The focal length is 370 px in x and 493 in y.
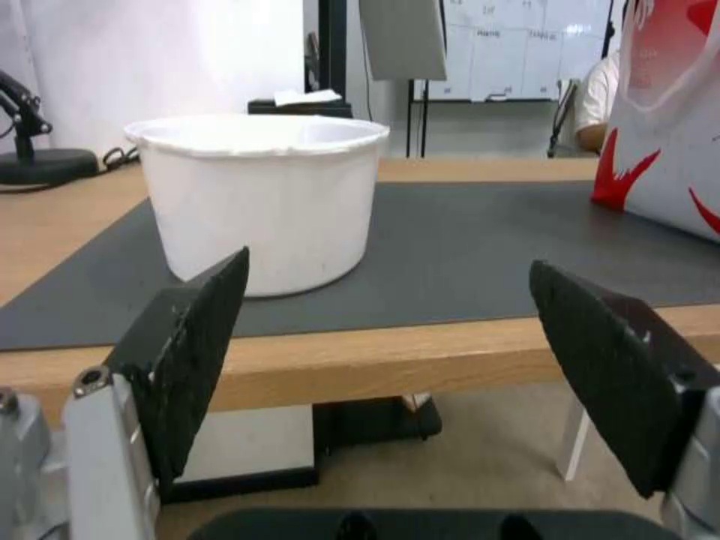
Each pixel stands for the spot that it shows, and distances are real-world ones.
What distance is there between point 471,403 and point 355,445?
50.4 cm

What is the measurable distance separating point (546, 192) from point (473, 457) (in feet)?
2.866

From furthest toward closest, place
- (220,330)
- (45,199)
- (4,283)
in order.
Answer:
1. (45,199)
2. (4,283)
3. (220,330)

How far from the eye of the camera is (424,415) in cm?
131.6

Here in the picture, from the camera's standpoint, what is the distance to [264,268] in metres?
0.287

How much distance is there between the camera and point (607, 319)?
8.8cm

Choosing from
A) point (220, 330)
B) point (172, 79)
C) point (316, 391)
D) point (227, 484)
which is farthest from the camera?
point (227, 484)

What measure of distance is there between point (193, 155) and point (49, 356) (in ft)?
0.463

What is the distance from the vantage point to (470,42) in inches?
110.83

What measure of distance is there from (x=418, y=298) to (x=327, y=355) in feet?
0.315

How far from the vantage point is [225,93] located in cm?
79.9

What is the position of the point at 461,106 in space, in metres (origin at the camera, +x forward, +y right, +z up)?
(3.049, 0.861, 1.040)

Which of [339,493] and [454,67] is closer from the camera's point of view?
[339,493]

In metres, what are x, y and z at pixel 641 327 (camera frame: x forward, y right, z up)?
(0.084, 0.066, -0.010)

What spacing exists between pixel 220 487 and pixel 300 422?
297 mm

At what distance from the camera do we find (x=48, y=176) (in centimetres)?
58.9

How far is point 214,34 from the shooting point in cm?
76.5

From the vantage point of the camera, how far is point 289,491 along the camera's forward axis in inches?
44.87

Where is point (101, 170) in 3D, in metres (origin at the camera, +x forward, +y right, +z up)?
(0.673, -0.483, 0.141)

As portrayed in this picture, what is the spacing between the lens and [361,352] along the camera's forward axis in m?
0.257

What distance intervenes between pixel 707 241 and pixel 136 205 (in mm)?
738

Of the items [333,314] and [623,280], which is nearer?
[333,314]
